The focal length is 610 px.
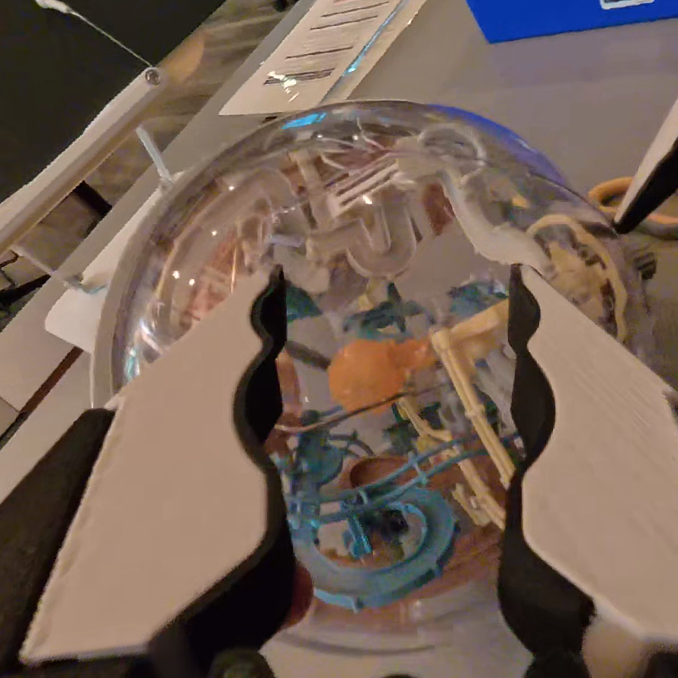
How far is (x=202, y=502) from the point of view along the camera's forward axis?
79 millimetres

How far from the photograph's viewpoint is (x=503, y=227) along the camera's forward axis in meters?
0.161

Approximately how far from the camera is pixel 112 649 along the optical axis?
0.064m

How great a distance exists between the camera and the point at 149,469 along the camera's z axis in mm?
85

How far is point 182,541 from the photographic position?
0.244 ft

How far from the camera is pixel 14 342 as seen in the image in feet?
2.236

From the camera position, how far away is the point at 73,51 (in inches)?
19.14

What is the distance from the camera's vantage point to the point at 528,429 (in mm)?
105

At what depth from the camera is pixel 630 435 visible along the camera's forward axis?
0.084 metres
